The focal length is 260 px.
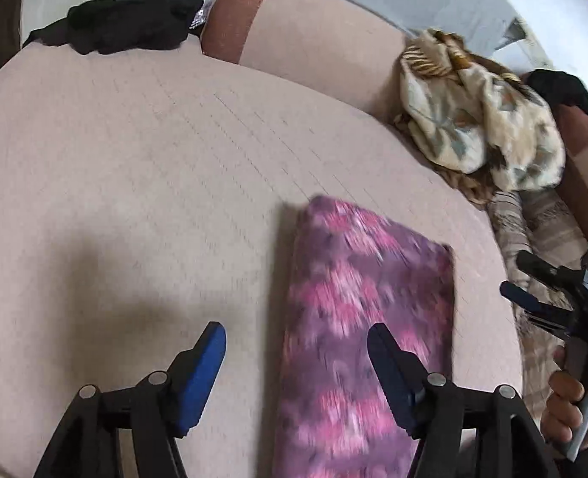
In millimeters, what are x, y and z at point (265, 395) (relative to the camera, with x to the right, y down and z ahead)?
(-25, 135, 196)

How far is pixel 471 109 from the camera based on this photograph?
419mm

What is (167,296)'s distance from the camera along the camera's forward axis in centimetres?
20.4

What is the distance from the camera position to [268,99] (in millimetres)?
398

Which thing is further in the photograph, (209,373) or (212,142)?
(212,142)

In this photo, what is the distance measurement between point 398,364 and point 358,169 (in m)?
0.361

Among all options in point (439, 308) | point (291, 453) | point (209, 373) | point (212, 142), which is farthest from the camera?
point (212, 142)

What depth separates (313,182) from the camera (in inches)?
13.30

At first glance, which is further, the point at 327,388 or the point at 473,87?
the point at 473,87

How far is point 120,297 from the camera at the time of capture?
0.185m

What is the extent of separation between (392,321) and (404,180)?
1.002 ft

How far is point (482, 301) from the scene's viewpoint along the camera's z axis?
0.392 m

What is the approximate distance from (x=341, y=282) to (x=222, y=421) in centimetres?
16.0

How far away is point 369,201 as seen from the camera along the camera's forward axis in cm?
36.8

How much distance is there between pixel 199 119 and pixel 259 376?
1.050 ft

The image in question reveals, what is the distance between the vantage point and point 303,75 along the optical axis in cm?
48.0

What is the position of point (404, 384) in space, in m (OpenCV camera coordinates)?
(0.036, 0.046, 0.069)

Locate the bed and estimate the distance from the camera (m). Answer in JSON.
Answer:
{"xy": [132, 176], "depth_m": 0.238}
